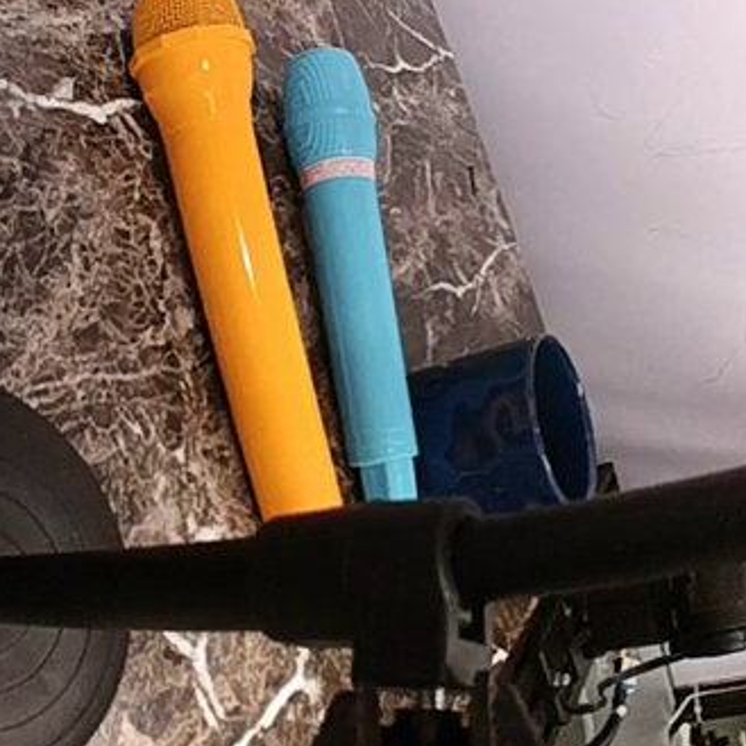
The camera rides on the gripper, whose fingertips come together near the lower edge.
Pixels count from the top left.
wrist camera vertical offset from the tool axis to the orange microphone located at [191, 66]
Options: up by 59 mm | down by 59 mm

up by 59 mm

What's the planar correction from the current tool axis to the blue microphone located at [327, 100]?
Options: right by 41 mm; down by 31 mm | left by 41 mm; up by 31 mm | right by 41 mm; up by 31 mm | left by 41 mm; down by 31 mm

left by 41 mm; up by 31 mm

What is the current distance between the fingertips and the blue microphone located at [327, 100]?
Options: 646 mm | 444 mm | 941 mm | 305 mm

305 mm

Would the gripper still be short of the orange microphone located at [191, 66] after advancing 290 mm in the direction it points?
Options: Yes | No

No

